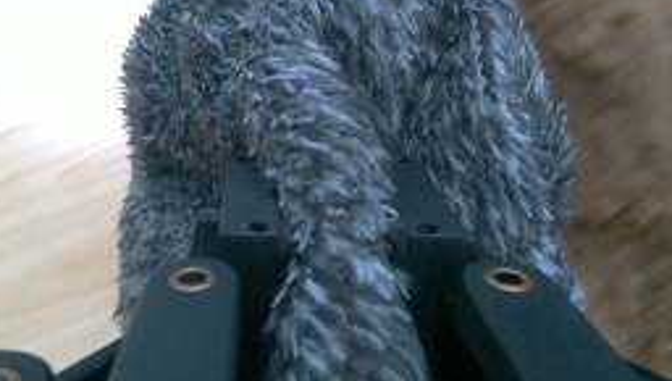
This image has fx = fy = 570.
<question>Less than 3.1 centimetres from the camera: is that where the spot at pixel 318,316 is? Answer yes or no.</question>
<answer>no</answer>
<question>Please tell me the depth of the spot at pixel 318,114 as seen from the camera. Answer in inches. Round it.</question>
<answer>4 inches</answer>
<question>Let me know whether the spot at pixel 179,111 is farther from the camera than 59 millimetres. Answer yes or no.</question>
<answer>yes</answer>
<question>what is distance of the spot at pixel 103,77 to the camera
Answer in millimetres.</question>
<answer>333 millimetres</answer>
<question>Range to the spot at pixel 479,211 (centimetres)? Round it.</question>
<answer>10 centimetres</answer>
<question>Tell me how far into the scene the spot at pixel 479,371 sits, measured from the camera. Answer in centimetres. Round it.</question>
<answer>7 centimetres</answer>
